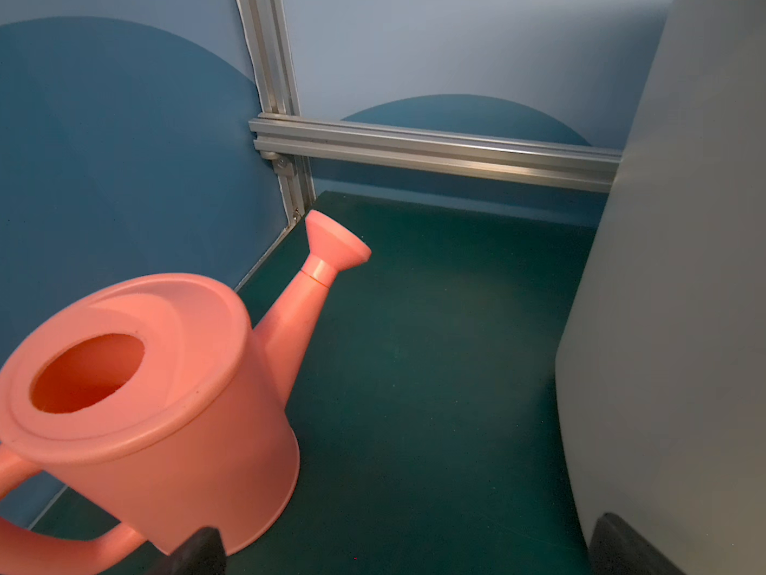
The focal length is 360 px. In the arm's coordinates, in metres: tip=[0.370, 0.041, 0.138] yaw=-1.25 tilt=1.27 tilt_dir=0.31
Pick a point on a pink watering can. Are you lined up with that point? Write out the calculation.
Pink watering can: at (142, 410)
Going straight down, the gripper lands: below the picture
Error right in the picture ≈ -0.092 m
Error up in the picture ≈ 0.045 m
Picture right, in the arm's axes = (cos(yaw), sin(yaw)) = (cos(-1.25), sin(-1.25)) = (0.315, -0.949)
Picture up, in the arm's axes = (-sin(yaw), cos(yaw)) = (0.949, 0.315)
Move = error right · picture right + error up · picture up = -0.092 · (0.315, -0.949) + 0.045 · (0.949, 0.315) = (0.014, 0.101) m
Target = tip + move = (0.370, 0.041) + (0.014, 0.101) = (0.384, 0.142) m
Distance to move = √(0.014² + 0.101²) = 0.102 m
Lined up (within 0.02 m)? 0.102 ≥ 0.02, so no
